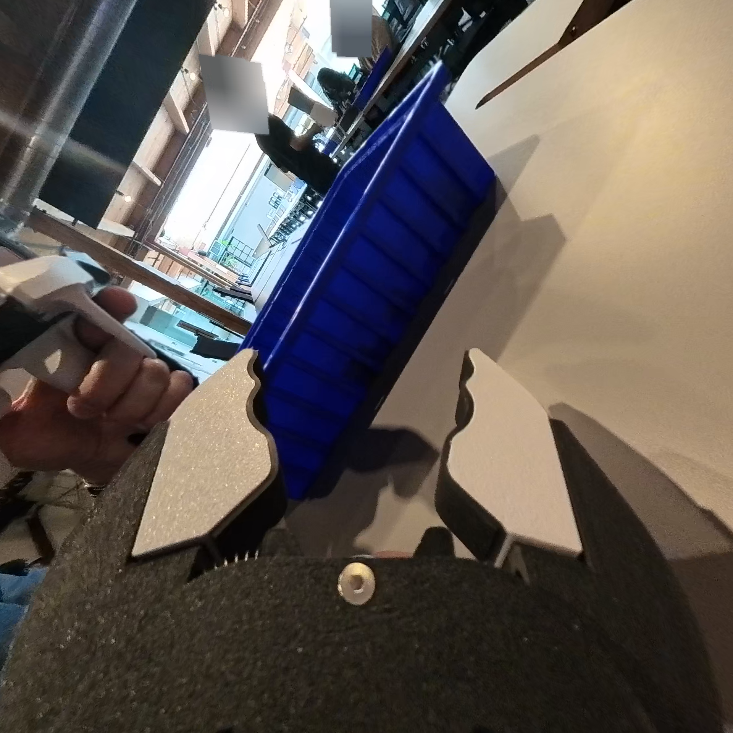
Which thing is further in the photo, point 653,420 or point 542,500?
point 653,420

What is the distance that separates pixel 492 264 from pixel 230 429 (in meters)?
0.23

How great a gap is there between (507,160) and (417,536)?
34.0 centimetres

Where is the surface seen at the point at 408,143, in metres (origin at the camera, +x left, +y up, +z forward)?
(-0.034, 0.179, 0.247)

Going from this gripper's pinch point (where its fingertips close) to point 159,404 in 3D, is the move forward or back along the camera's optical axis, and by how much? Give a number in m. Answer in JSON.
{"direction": "forward", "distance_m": 0.071}

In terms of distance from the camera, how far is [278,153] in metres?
2.10

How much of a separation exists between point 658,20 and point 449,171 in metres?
0.16

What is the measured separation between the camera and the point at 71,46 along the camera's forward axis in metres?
2.44

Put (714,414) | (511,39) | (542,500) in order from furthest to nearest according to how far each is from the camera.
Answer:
(511,39) > (714,414) > (542,500)

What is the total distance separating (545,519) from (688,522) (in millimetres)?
80

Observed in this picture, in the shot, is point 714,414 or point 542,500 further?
point 714,414

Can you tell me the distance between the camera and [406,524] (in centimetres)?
19.3

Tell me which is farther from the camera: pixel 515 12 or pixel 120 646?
pixel 515 12

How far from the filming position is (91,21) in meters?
2.44

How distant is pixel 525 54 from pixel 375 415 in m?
0.47

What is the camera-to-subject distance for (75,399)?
18.9 cm

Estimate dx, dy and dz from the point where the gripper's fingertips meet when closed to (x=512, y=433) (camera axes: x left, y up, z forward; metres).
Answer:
(-0.042, -0.026, -0.061)

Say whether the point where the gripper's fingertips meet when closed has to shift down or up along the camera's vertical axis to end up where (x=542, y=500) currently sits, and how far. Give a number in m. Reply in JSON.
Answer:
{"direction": "down", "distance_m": 0.037}

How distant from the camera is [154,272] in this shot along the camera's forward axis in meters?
3.38

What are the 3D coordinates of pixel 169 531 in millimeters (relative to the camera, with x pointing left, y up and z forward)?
(39, -33, 61)

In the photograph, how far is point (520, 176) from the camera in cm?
26.7

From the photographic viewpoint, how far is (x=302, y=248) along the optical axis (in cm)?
48.3

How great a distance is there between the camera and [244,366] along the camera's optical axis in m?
0.11

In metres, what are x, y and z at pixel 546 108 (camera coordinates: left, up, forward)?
(-0.167, 0.238, 0.284)

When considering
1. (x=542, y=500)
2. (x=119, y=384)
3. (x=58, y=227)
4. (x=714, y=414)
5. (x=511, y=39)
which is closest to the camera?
(x=542, y=500)

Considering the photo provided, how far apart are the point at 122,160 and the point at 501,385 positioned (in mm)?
4505

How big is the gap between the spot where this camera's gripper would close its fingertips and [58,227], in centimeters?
433.3
